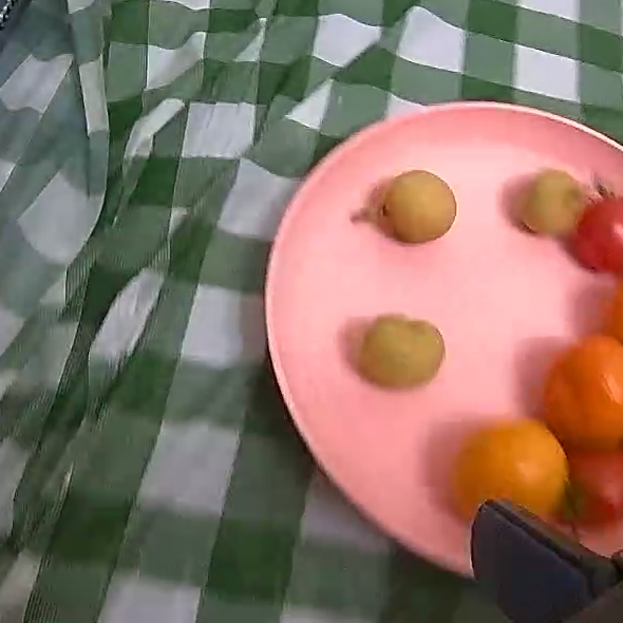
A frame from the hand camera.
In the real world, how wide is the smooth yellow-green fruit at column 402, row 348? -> 3.1 centimetres
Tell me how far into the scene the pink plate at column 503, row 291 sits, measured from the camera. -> 29.8 centimetres
